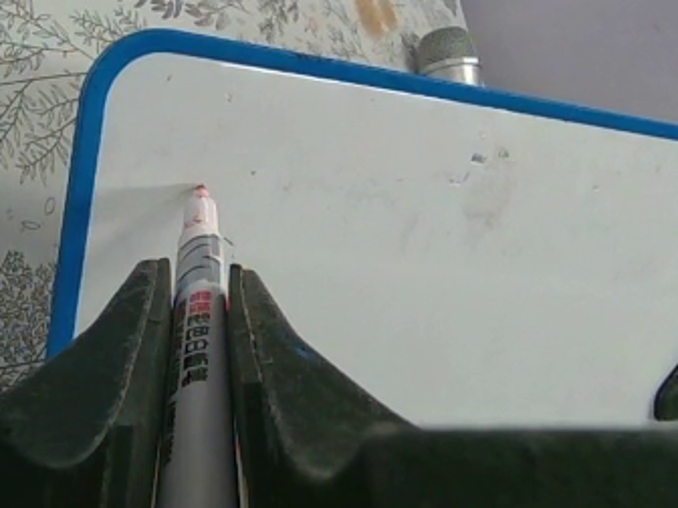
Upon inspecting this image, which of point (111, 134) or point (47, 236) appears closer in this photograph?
point (111, 134)

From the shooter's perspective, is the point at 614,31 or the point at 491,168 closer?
the point at 491,168

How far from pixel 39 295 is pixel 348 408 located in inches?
7.97

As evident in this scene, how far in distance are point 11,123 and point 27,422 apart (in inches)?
8.47

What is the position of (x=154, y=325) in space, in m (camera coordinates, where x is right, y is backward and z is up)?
(-0.025, -0.107, -0.010)

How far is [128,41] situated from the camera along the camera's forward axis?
0.185 m

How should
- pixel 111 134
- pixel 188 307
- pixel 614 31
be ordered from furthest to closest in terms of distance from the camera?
1. pixel 614 31
2. pixel 111 134
3. pixel 188 307

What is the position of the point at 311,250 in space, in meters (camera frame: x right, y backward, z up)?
(-0.008, -0.231, 0.001)

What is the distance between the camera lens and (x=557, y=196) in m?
0.283

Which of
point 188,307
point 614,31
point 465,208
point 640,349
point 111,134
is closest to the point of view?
point 188,307

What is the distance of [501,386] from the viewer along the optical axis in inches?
11.42

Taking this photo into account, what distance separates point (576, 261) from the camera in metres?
0.296

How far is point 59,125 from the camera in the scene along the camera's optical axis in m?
0.282

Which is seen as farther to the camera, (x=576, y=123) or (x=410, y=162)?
(x=576, y=123)

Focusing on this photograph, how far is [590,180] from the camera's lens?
0.290 metres

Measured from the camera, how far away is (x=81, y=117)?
0.608 ft

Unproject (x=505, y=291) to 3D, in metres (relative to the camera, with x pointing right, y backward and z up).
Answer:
(0.055, -0.279, -0.012)

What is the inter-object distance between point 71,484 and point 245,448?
4.3 cm

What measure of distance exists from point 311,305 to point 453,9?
1.944 feet

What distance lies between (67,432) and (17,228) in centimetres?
20.5

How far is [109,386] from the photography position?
0.282 feet

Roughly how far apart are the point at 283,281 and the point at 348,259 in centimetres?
2.2

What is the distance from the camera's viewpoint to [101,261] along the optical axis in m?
0.197
